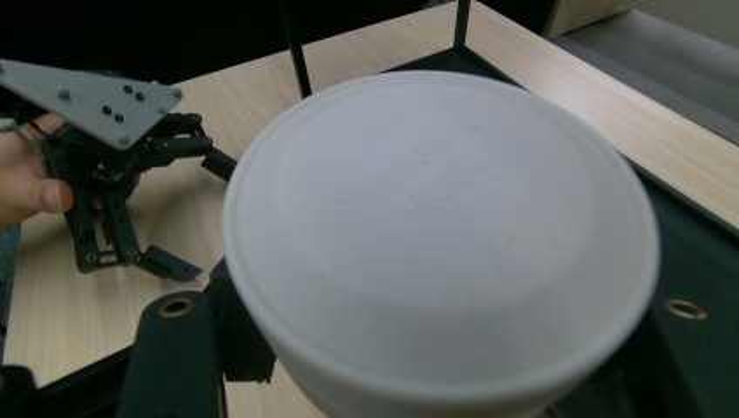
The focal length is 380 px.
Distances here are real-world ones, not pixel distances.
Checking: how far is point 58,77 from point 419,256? Roughly 233 millimeters
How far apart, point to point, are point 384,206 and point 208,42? Roughly 1276 millimeters
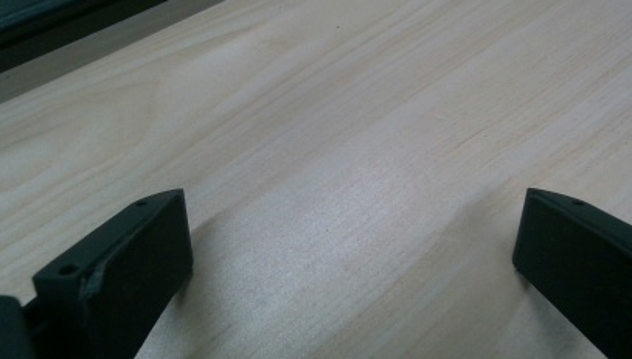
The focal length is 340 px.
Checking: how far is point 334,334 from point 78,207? Roughly 86 millimeters
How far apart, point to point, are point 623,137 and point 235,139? Roughly 140 millimeters
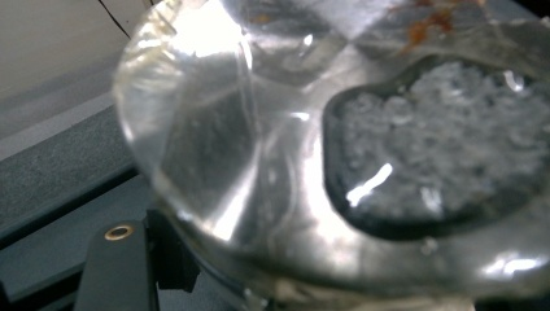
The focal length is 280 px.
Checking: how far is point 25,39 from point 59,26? Roughly 175 millimeters
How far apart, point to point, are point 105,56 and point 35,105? Roughly 445 millimeters
